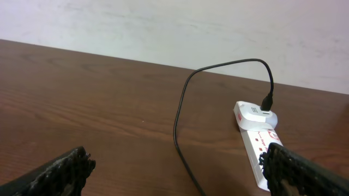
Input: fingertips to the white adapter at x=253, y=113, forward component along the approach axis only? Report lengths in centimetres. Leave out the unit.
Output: 21.9
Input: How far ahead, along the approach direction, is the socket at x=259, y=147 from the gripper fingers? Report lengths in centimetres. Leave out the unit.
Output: 16.8
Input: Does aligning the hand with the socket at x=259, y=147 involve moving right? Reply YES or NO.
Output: YES
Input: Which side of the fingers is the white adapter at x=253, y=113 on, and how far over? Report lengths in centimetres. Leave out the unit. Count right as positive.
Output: 15.1
